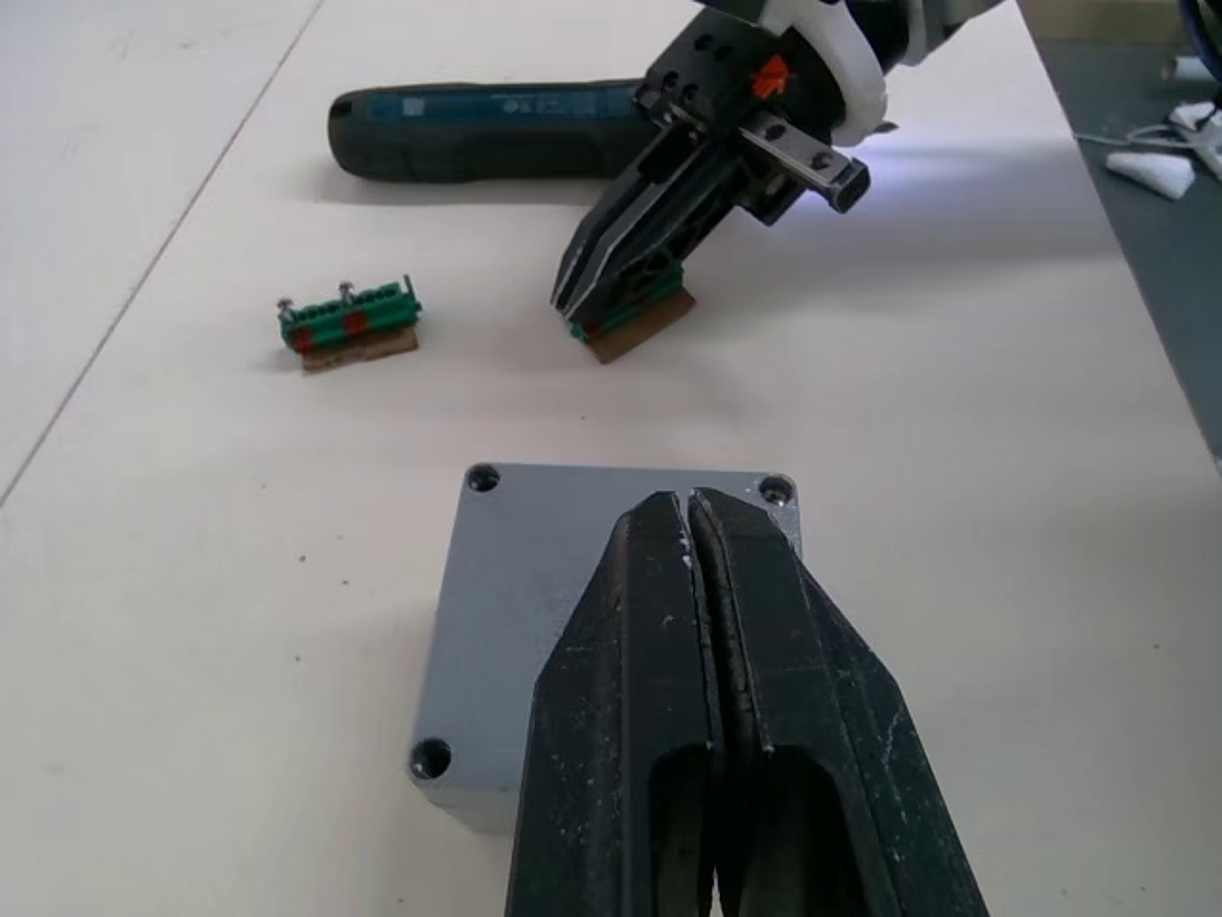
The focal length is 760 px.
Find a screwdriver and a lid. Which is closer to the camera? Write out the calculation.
Screwdriver: pixel (487, 132), depth: about 31.5 cm
Lid: pixel (526, 593), depth: about 15.4 cm
Comparison: 15.4 < 31.5
Closer to the camera: lid
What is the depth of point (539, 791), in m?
0.056
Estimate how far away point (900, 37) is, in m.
0.259
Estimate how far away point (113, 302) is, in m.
0.297
